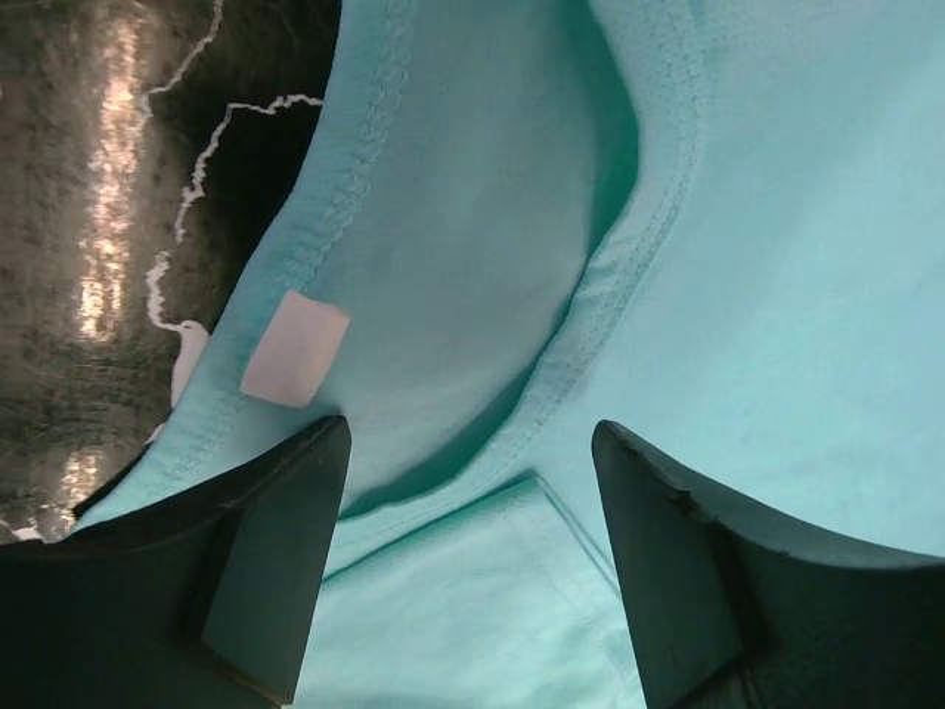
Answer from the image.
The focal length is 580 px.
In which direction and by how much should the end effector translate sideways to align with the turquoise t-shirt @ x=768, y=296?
3.3 inches to the right.

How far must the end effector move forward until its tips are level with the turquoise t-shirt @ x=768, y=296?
1.4 inches.

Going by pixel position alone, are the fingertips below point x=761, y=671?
No.

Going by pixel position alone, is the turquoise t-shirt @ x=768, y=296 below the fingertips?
No.

